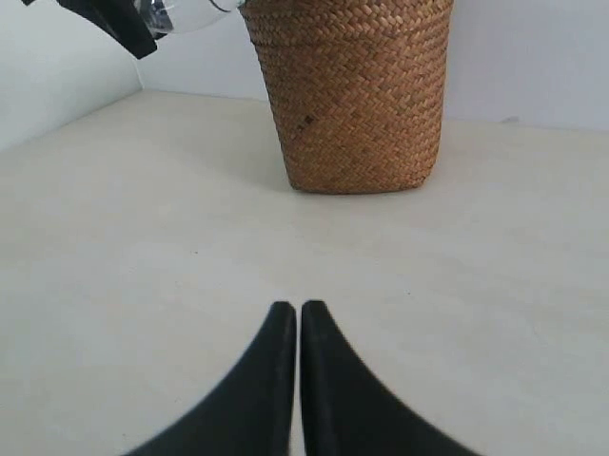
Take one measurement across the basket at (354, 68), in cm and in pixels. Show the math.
Actual size ~ 19.2 cm
Edge pixels: (269, 96), (442, 96)
Size in the image = 442 - 269 = 173 px
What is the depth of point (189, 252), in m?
0.520
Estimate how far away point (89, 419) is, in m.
0.354
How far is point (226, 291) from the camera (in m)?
0.453
